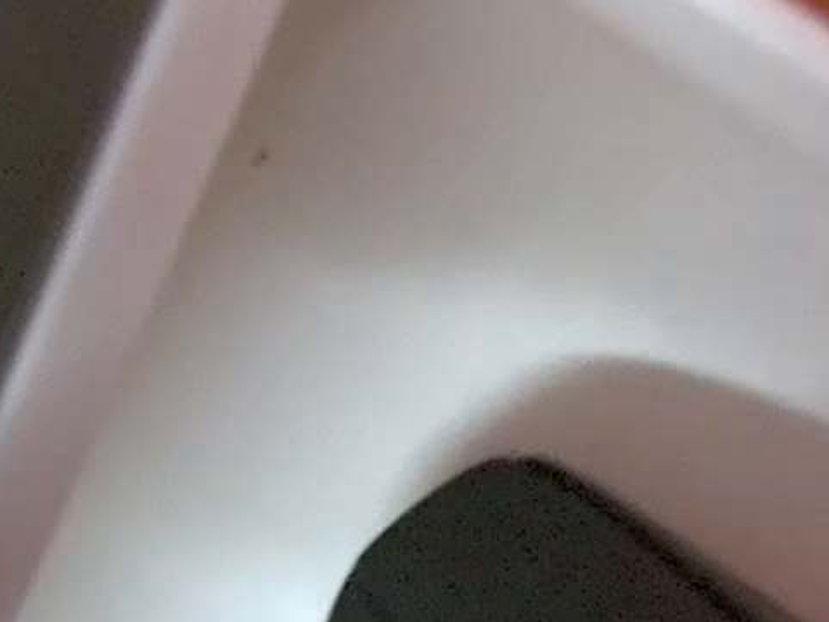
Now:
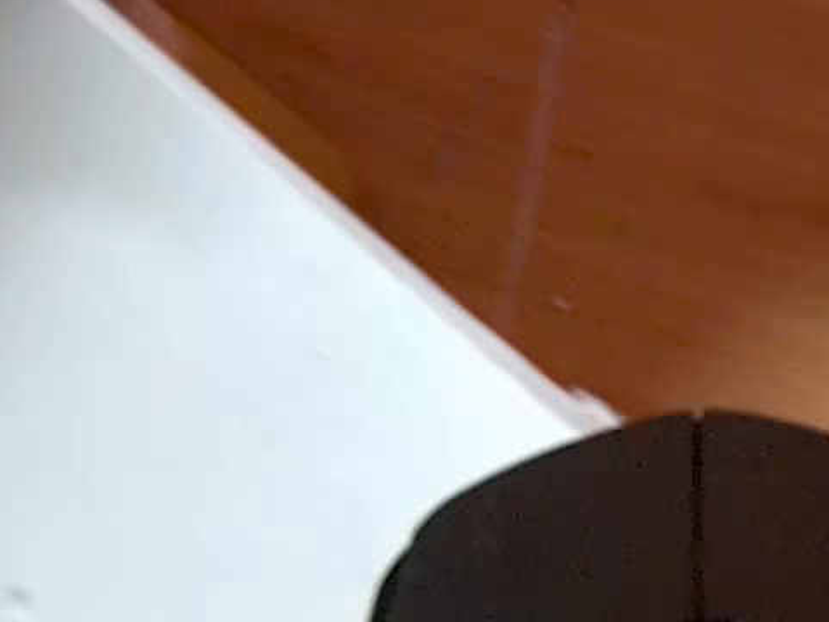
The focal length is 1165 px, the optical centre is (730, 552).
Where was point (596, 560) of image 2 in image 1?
moved
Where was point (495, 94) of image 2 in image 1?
out of view
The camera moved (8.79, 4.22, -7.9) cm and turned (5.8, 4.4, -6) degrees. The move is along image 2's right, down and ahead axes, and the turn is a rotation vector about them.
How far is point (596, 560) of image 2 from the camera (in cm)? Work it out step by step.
Same point in image 1: it moved, so can't triangulate
Depth by eye ≈ 8.9 cm
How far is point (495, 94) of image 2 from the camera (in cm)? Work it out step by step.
Same point in image 1: out of view, so can't triangulate
Depth by eye ≈ 29.7 cm
